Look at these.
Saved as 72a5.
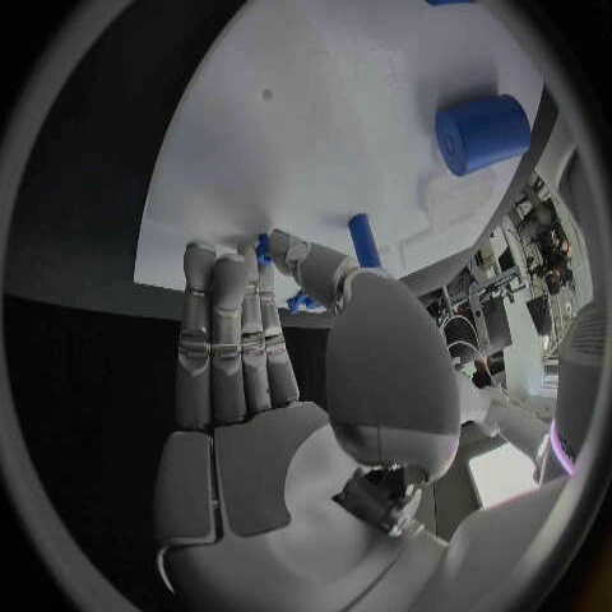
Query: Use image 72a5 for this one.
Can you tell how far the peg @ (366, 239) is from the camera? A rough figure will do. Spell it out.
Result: five inches
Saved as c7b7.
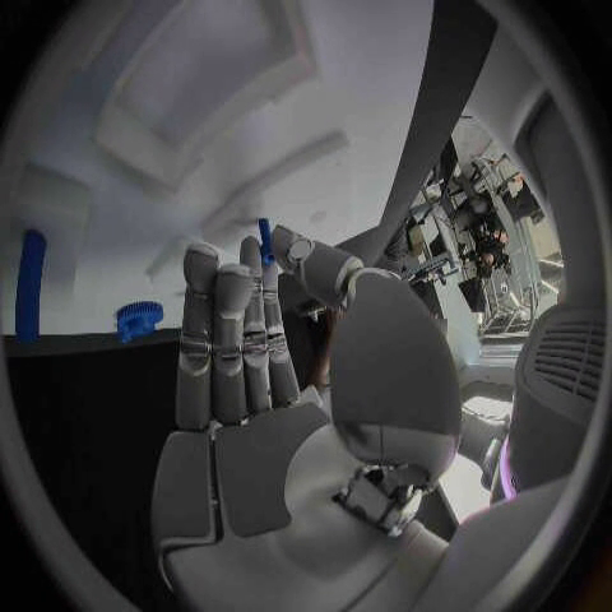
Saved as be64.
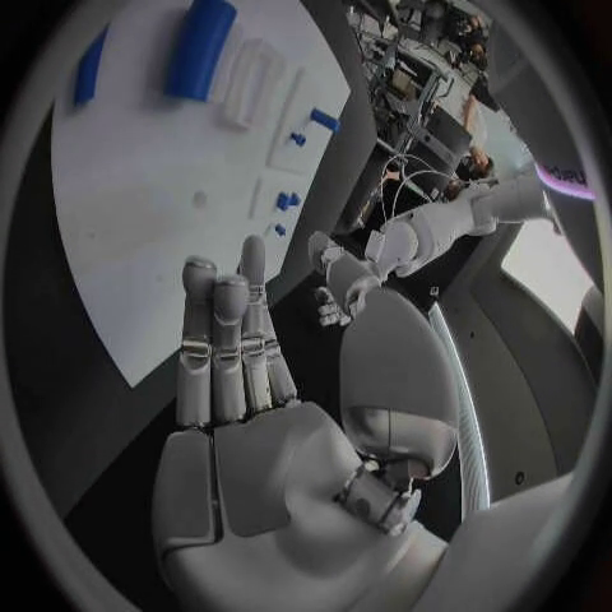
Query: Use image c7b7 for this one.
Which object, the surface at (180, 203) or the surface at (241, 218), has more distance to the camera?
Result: the surface at (241, 218)
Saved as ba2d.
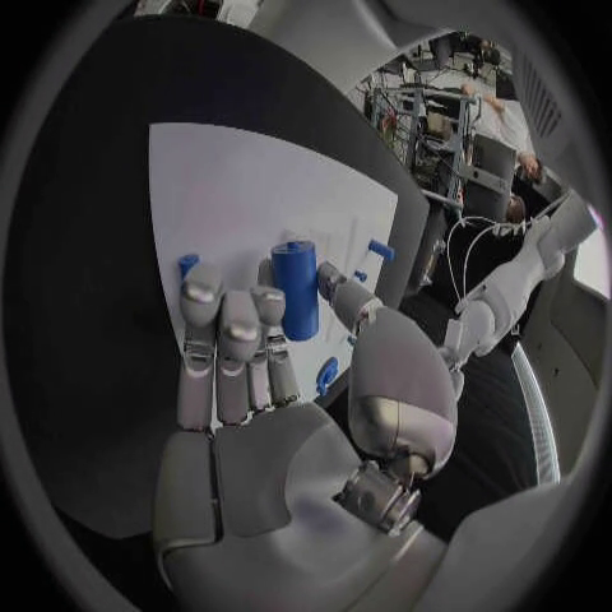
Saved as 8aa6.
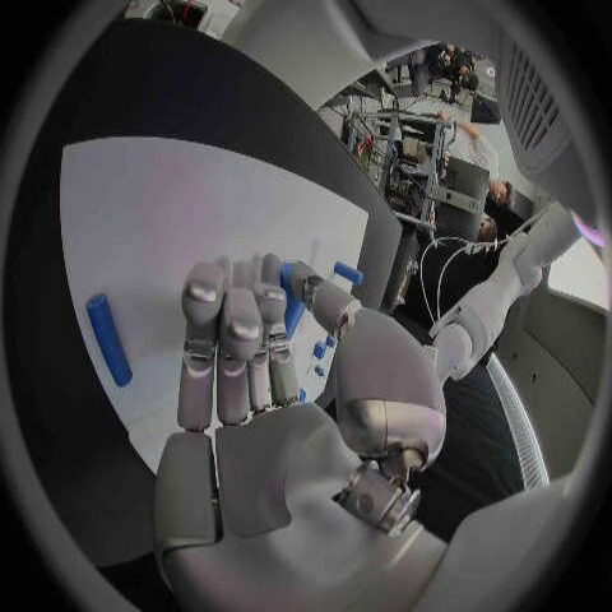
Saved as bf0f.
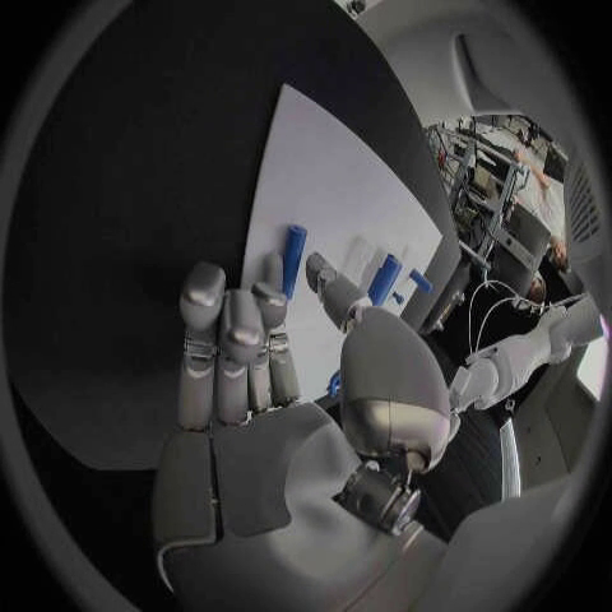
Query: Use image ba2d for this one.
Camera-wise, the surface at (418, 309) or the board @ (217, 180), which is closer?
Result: the board @ (217, 180)
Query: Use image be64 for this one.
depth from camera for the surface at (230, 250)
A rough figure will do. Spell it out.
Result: nine inches
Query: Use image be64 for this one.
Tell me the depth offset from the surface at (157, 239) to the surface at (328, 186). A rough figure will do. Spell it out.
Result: twelve inches
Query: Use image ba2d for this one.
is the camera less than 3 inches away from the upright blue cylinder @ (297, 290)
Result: no
